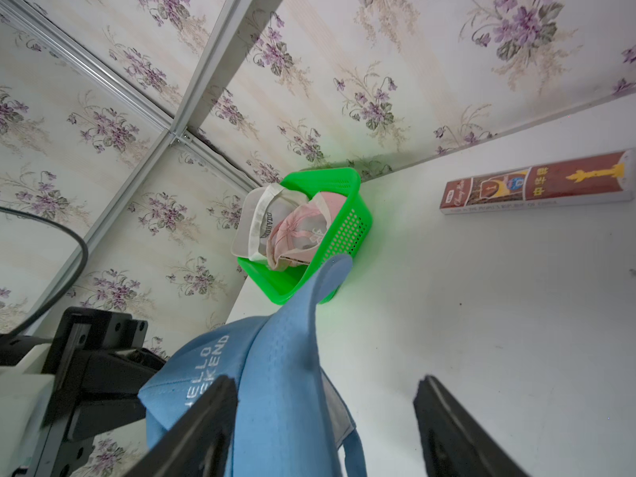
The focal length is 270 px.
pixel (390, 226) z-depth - 48cm
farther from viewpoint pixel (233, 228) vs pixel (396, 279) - pixel (233, 228)
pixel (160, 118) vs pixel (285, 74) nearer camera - pixel (285, 74)
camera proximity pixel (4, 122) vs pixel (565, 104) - pixel (565, 104)
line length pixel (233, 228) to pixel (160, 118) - 36cm
